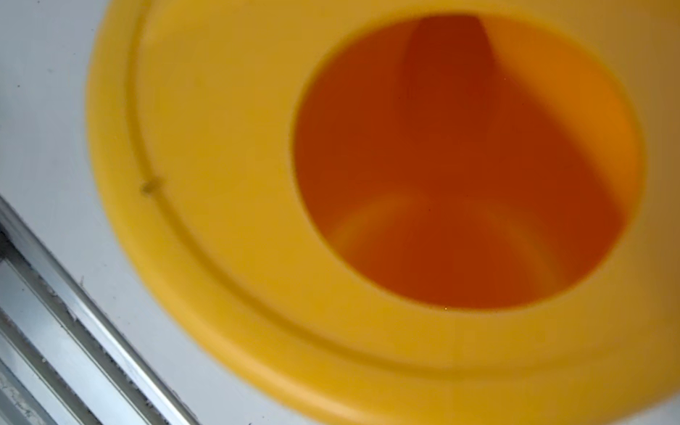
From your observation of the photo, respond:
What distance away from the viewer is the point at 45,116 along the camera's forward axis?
32.2 cm

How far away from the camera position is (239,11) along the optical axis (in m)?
0.063

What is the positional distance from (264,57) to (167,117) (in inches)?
0.51

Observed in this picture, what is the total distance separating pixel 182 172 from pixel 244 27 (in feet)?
0.058

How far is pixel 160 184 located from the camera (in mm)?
59

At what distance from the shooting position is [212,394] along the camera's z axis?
0.963 ft

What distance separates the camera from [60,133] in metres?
0.319

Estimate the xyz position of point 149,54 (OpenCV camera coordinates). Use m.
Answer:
(-0.021, -0.017, 0.064)

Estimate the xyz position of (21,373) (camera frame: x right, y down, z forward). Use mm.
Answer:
(-184, 91, 317)

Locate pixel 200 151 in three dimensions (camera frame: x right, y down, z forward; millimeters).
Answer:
(-15, -6, 59)

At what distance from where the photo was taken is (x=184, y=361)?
0.298 metres

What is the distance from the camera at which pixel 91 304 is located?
31.1 centimetres

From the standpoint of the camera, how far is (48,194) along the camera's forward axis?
1.046 feet

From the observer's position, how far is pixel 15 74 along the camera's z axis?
1.071ft
